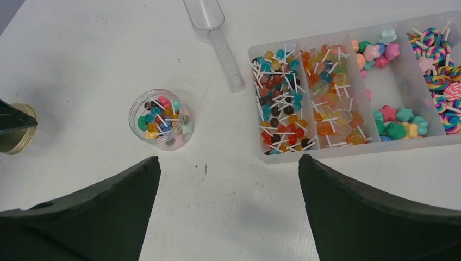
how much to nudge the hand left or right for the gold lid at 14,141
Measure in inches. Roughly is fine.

Around 13 inches to the left.

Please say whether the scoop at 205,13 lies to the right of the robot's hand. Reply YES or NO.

NO

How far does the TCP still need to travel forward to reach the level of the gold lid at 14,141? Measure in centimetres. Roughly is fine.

13 centimetres or so.

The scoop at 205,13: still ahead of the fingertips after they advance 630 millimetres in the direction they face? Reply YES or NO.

NO

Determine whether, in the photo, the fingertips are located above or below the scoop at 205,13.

In the photo, the fingertips are below the scoop at 205,13.

